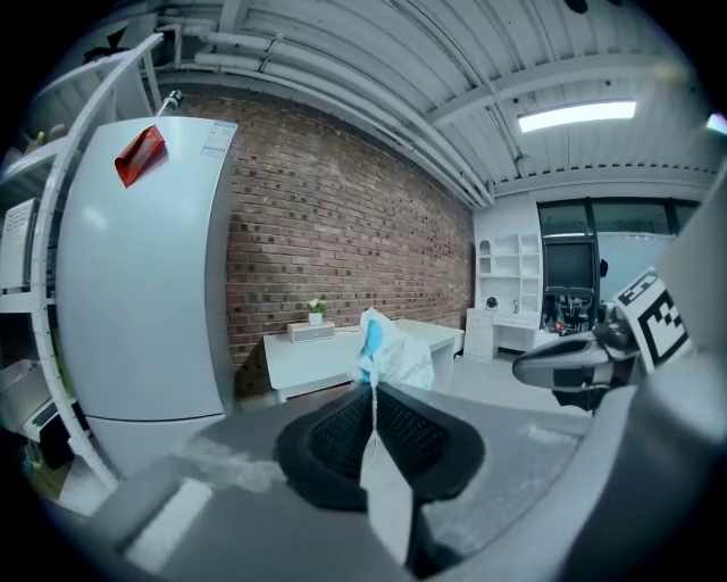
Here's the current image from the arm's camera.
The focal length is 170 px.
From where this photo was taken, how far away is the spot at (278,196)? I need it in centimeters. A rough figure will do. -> ~91 centimeters
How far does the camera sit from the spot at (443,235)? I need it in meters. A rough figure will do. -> ~2.02 meters
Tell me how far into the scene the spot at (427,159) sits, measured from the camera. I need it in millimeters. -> ~1532 millimeters
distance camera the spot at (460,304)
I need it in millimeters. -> ~2395 millimeters
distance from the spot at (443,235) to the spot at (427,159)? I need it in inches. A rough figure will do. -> ~37 inches
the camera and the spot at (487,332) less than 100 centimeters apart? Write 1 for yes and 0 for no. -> 0
